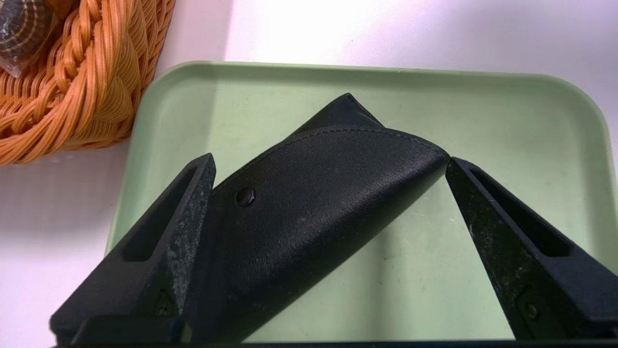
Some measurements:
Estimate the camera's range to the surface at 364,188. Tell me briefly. 5.6 in, roughly.
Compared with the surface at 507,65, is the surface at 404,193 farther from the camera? No.
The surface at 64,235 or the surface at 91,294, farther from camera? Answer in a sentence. The surface at 64,235 sits farther back.
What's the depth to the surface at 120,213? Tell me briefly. Around 7.1 in.
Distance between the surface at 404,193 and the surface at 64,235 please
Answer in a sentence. It's about 7.8 in.
